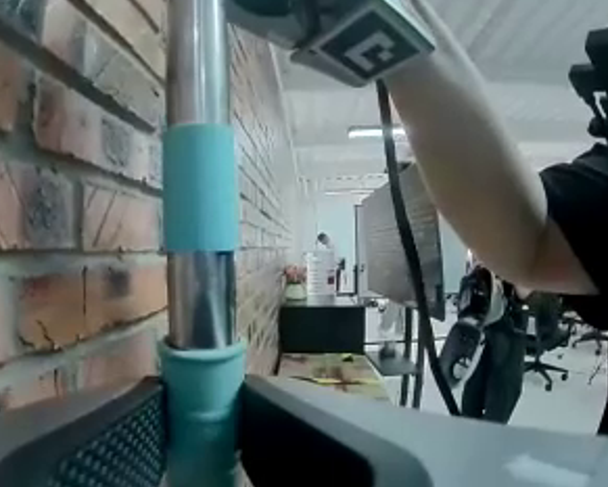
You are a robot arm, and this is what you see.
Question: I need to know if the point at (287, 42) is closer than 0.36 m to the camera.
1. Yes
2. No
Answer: 1

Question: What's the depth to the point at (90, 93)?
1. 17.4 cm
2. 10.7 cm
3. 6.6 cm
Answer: 1

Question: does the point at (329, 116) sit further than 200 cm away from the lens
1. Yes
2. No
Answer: 1

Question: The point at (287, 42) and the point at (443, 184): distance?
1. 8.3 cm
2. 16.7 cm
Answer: 2

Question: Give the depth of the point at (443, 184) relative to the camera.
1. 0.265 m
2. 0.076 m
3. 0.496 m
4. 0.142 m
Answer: 1

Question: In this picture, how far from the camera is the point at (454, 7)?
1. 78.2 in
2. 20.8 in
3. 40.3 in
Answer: 1

